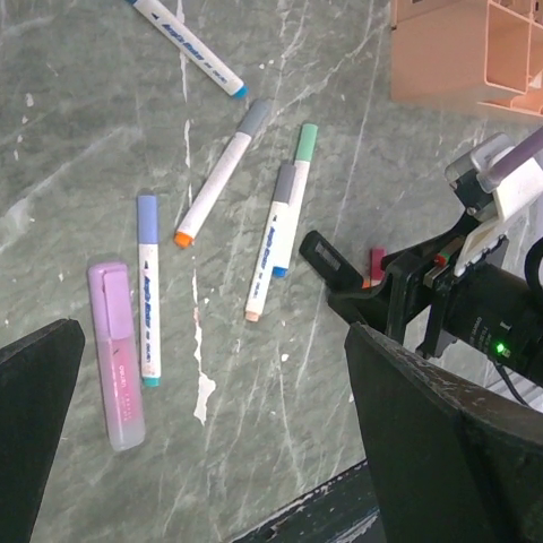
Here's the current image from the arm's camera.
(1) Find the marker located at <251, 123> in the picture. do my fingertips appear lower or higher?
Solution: lower
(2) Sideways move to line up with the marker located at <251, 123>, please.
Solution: right: 18 millimeters
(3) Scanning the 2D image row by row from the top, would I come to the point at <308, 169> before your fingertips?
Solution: yes
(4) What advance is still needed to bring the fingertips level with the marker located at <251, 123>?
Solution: 222 millimeters
